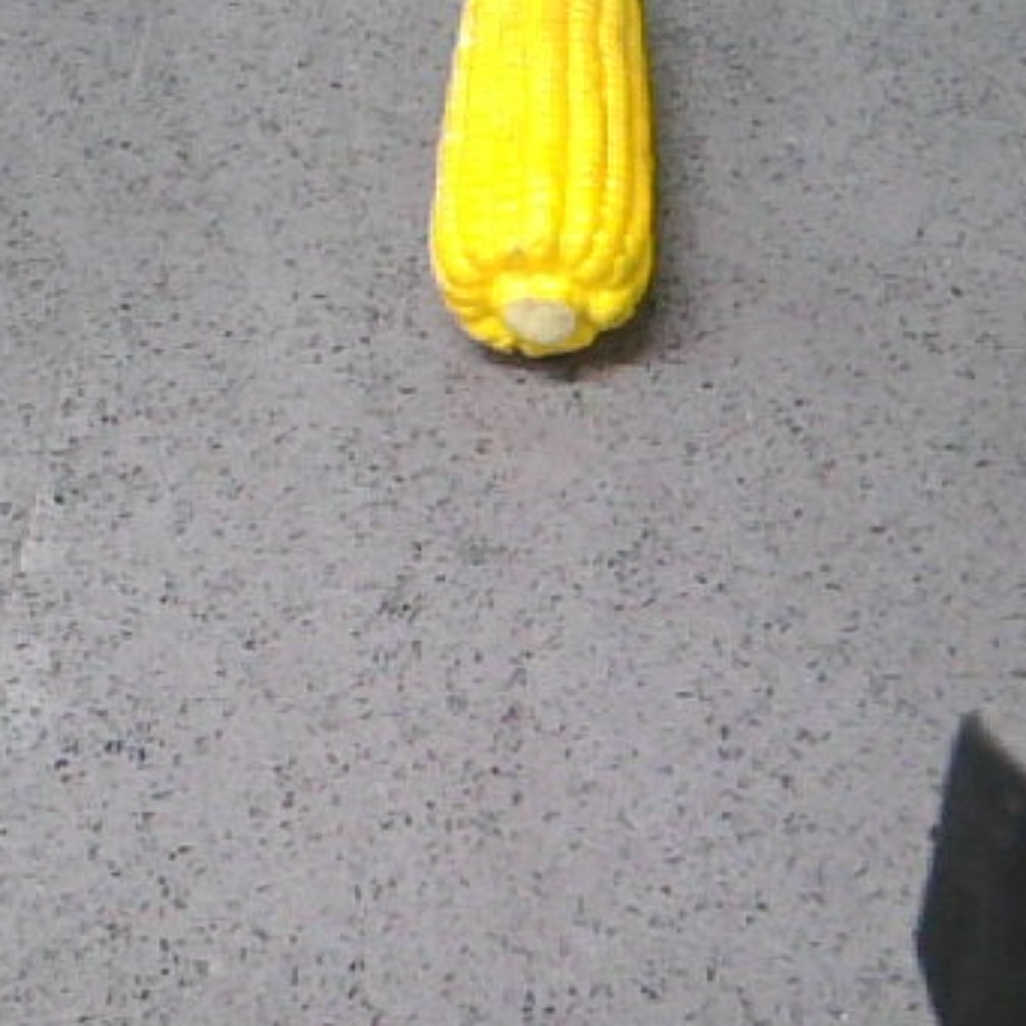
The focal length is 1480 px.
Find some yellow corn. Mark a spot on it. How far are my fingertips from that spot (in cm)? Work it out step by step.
Where the fingertips would meet: pixel (449, 895), depth ≈ 11.7 cm
Yellow corn: pixel (546, 169), depth ≈ 32.9 cm
Ahead = object depth − fingertip depth = 32.9 − 11.7 = 21.2 cm
Right of the fingertips ≈ 2.7 cm
Down from the fingertips ≈ -10.3 cm
Straight-line distance = √(ahead² + right² + down²) = √(21.2² + 2.7² + (-10.3)²) = 23.7 cm
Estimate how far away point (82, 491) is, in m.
0.339
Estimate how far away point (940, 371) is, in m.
0.343
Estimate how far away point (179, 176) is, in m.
0.404
